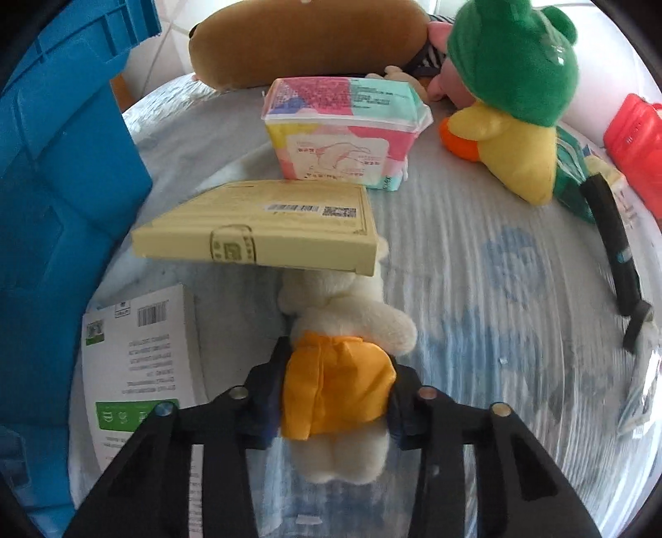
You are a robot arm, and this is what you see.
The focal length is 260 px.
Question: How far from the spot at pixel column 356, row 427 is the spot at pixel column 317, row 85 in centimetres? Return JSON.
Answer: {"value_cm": 15.9}

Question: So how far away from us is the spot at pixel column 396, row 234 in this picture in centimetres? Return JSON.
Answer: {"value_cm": 15.8}

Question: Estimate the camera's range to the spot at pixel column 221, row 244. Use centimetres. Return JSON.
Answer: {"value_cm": 8.1}

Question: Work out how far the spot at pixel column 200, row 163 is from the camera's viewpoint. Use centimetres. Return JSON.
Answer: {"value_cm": 18.8}

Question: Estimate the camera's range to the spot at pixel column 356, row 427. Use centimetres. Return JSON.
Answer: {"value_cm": 8.4}

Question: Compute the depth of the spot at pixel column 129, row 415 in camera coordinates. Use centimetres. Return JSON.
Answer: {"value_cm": 10.4}

